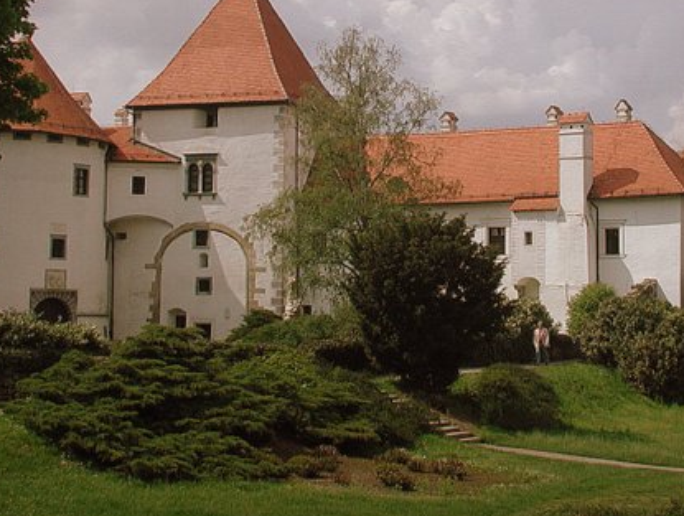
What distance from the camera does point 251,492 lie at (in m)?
15.7

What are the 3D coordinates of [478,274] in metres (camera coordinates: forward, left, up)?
(25.10, -3.19, -0.38)

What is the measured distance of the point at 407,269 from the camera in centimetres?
2431

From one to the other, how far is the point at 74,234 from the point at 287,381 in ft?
66.7

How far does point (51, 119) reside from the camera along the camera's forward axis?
37.9m

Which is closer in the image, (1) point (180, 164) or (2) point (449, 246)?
(2) point (449, 246)

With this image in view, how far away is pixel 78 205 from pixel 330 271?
33.3 feet

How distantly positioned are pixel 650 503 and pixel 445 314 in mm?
13363

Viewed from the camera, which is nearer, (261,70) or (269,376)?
(269,376)

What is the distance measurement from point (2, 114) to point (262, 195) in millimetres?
27441

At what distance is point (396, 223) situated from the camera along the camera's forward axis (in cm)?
2540

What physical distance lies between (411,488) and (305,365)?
223 inches

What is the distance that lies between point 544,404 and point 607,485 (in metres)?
7.94

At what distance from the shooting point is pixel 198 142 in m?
40.7

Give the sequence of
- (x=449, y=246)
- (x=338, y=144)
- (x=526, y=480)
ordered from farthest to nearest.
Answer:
(x=338, y=144) > (x=449, y=246) > (x=526, y=480)

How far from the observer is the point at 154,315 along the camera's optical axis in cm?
4025

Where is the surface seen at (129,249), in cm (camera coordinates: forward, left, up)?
(4083, 790, 33)

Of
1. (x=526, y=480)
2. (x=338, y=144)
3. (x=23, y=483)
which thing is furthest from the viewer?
(x=338, y=144)

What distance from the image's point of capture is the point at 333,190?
34.2 metres

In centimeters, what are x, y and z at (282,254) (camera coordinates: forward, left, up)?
(3579, 194, 12)

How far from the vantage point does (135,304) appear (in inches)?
1602

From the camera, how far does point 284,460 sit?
18206 mm

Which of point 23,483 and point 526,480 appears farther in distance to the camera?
point 526,480
